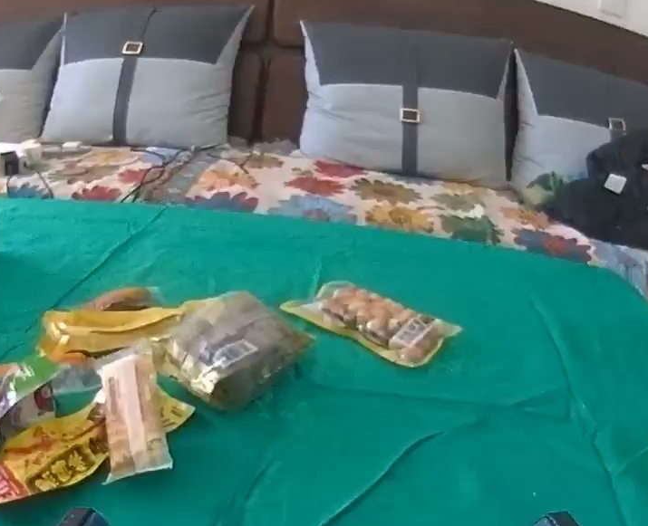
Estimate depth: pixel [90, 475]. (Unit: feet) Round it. around 1 foot
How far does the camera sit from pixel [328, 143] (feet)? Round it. around 5 feet
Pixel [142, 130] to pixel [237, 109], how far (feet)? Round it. around 1 foot
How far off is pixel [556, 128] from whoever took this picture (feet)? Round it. around 5 feet
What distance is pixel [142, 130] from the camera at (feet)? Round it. around 5 feet
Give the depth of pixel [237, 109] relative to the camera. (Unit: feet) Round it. around 5 feet
